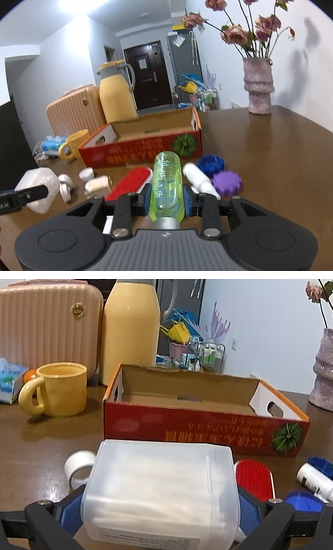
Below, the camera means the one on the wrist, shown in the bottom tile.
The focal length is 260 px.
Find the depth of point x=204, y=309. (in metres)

around 2.800 metres

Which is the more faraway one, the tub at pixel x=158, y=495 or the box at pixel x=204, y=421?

the box

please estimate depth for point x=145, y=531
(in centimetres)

around 11.2 centimetres

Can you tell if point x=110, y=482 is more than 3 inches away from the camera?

yes

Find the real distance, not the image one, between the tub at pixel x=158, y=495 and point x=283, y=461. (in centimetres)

around 33.7 centimetres

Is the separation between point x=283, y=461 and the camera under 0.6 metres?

yes

